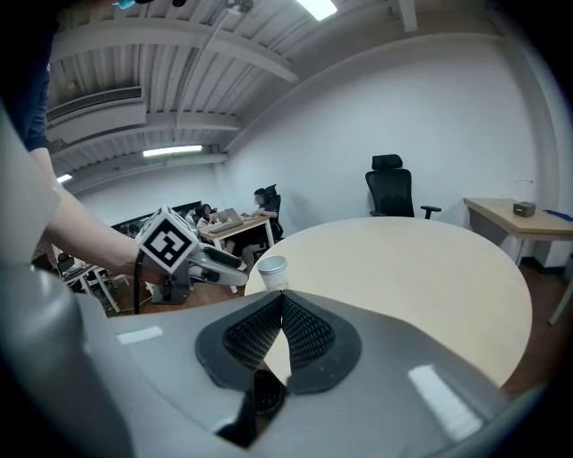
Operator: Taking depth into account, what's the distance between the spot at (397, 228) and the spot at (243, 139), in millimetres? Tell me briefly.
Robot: A string stretched from the spot at (397, 228) to the spot at (243, 139) would measure 2904 mm.
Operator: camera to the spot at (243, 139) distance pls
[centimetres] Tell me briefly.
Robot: The spot at (243, 139) lies at roughly 238.1 cm from the camera.
